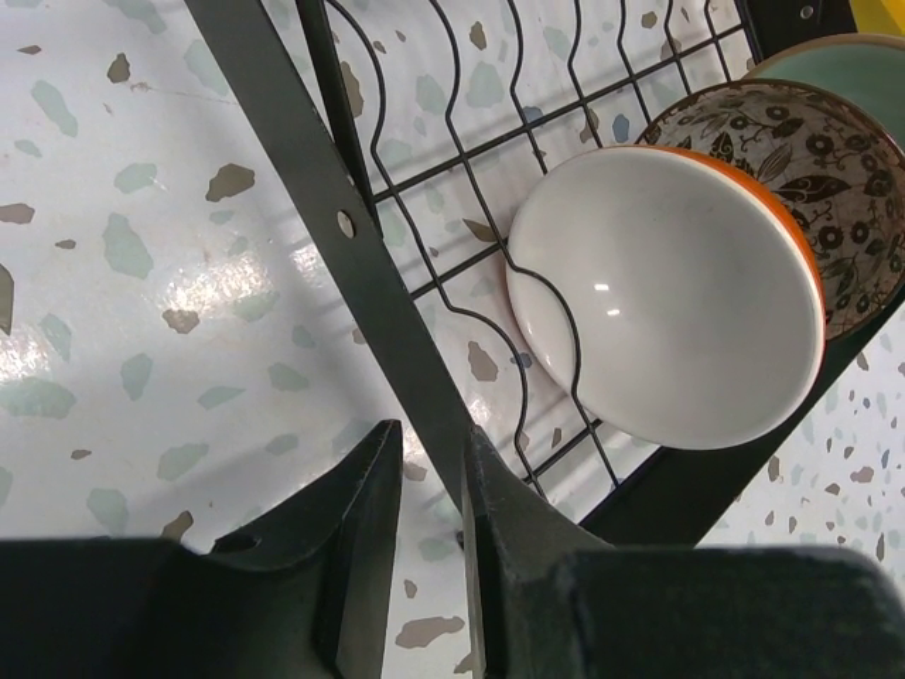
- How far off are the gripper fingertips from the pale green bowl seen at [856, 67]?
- Approx. 9.4 inches.
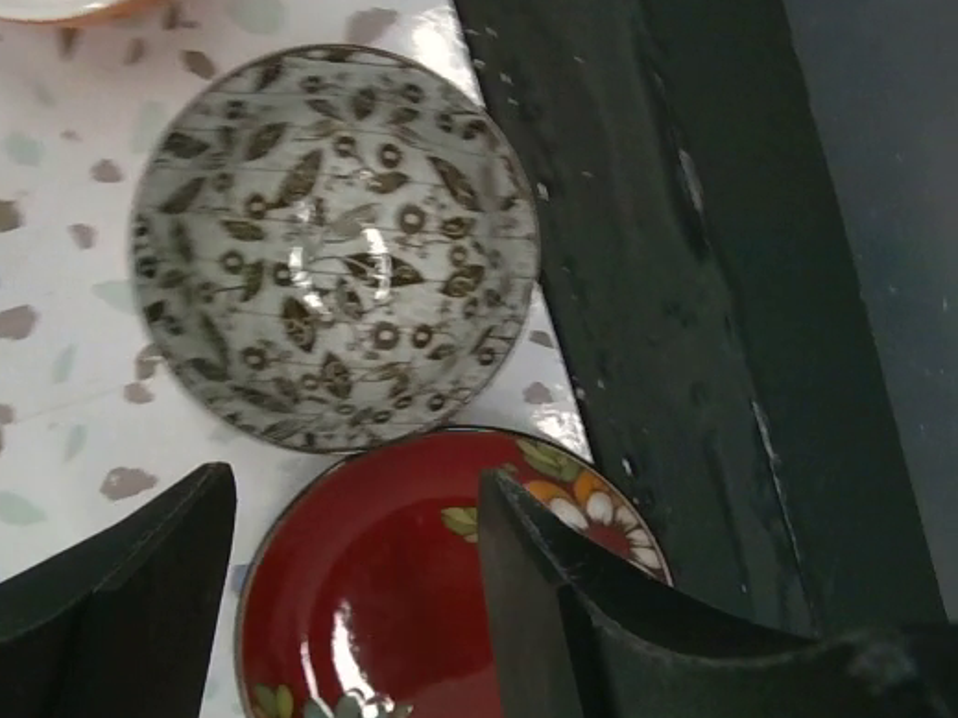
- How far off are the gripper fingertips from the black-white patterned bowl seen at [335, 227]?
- Approx. 5.0 inches.
